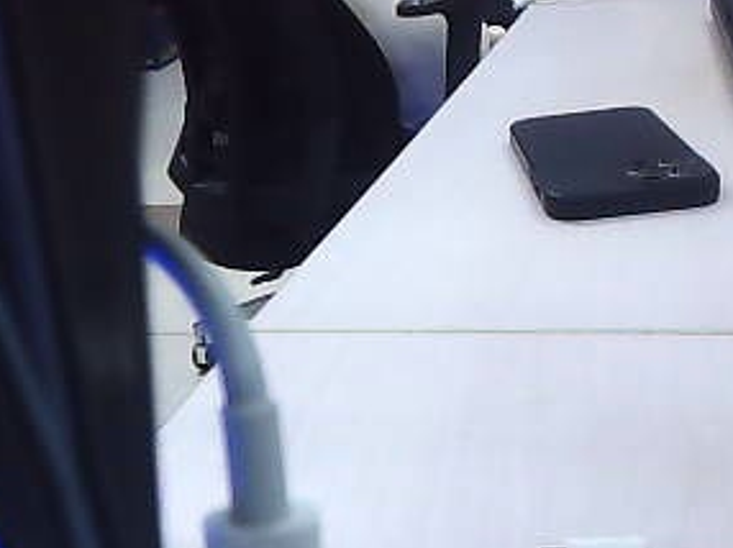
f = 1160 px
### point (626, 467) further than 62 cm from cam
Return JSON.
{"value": false}

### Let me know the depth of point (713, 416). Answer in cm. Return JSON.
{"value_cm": 35.9}

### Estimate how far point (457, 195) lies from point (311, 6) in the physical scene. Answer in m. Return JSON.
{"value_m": 1.185}

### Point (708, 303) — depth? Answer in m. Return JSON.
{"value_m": 0.441}

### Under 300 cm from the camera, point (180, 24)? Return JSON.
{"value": true}

